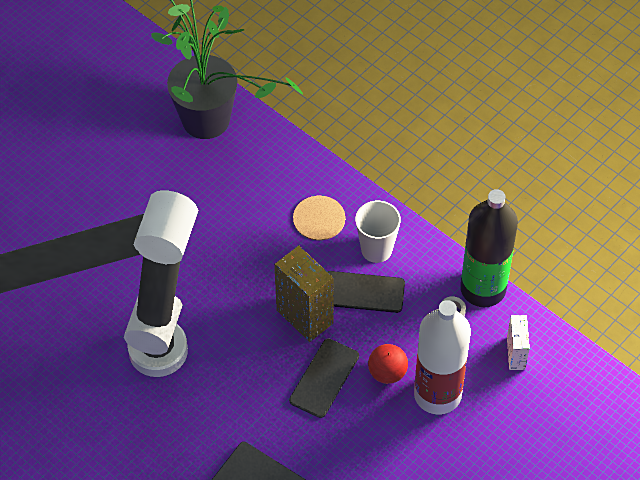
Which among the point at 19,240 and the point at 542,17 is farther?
the point at 542,17

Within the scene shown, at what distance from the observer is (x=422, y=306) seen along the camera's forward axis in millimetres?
3279

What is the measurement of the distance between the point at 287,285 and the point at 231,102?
45.8cm

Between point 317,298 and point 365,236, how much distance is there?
18.4 cm

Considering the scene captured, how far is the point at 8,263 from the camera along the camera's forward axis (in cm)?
288.8

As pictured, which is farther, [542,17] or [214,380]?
[542,17]

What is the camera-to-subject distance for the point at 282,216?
11.117ft

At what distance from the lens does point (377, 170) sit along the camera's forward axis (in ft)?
13.99

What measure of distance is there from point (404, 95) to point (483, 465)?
1497mm

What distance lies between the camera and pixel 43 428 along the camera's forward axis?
3146mm

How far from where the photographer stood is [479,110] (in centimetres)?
436.0

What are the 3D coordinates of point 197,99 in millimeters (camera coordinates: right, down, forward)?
(-239, -274, 3386)

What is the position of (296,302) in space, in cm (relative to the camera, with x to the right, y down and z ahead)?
(-4.3, 11.4, 316.3)

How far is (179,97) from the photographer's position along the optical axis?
3.23m

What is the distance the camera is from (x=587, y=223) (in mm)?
4178

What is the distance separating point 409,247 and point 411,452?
43.4 centimetres

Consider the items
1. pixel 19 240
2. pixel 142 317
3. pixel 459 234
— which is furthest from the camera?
pixel 459 234

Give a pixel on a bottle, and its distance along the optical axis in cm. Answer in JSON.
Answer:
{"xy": [441, 359], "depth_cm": 298.1}

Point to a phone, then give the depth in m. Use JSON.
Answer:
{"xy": [324, 378], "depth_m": 3.189}
